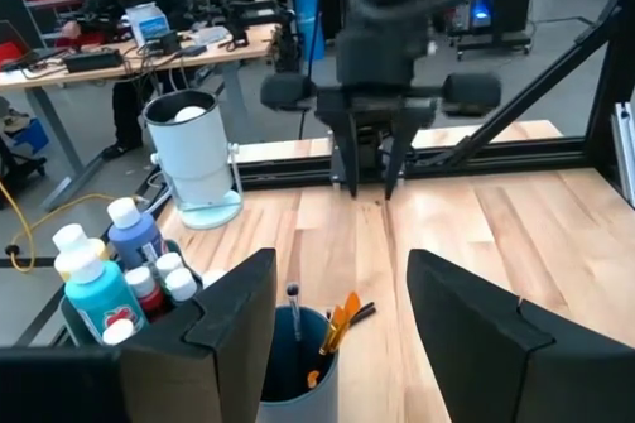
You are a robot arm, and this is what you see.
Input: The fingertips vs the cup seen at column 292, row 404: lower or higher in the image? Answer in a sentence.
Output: In the image, the fingertips appear higher than the cup seen at column 292, row 404.
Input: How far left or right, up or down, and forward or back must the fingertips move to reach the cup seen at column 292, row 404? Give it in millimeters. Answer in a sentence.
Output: Go 21 millimeters to the left, 168 millimeters down and 114 millimeters forward.
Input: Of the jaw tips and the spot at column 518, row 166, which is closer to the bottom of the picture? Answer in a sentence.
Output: The jaw tips are nearer the bottom of the picture than the spot at column 518, row 166.
